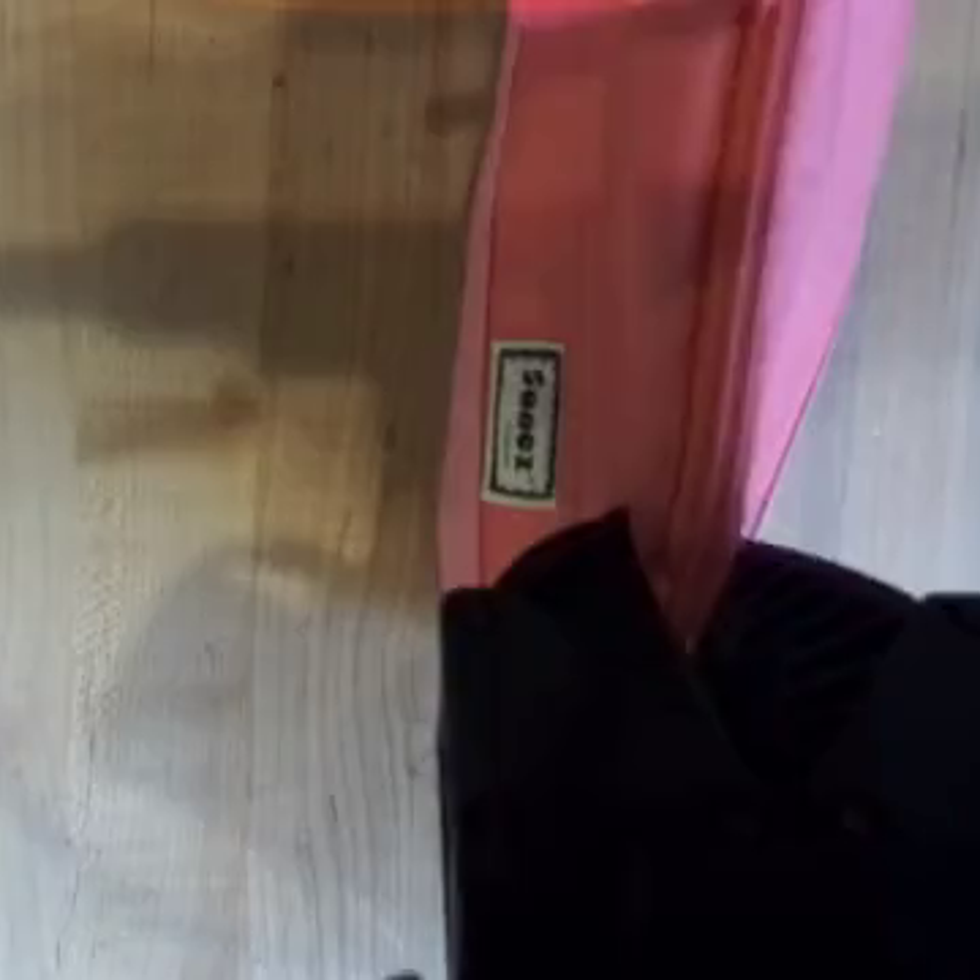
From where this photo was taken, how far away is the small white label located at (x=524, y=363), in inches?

The depth is 8.2in.

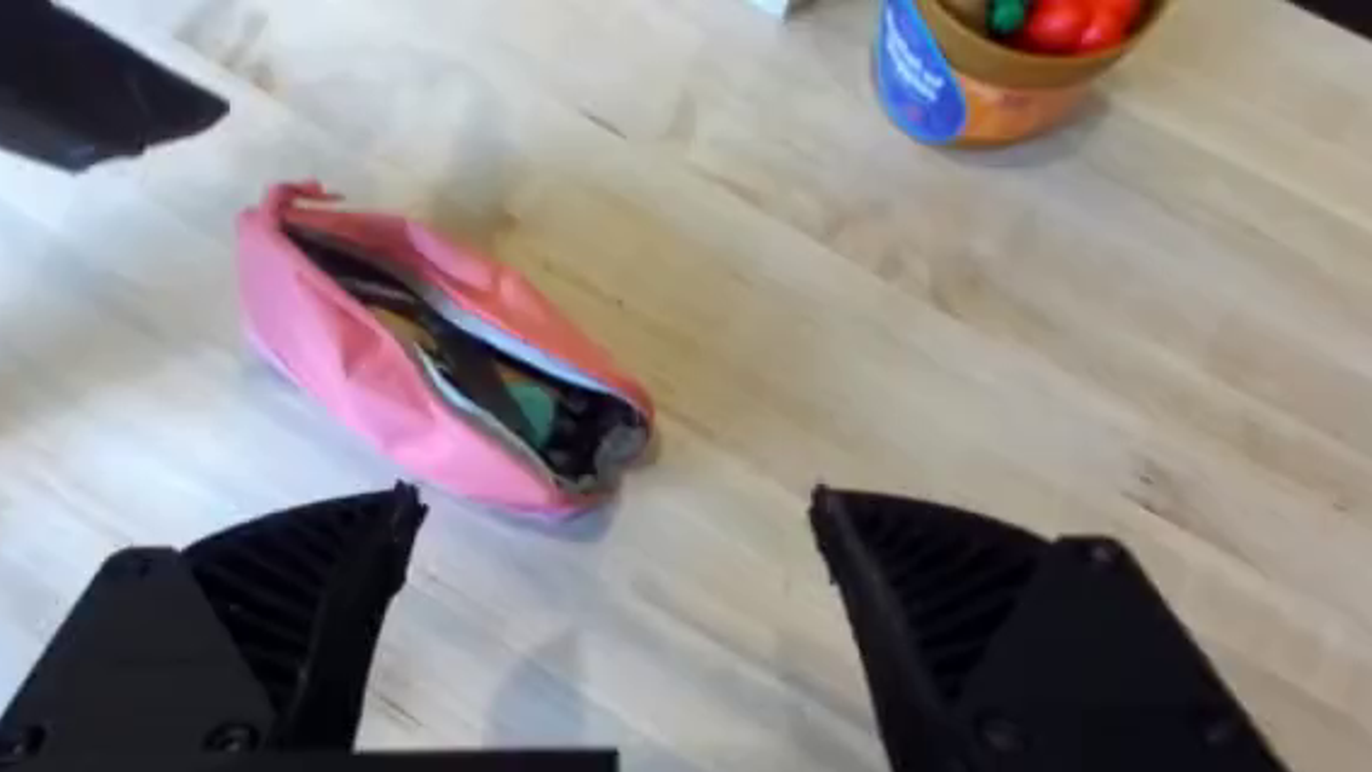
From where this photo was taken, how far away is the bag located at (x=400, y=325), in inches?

The depth is 16.0in.

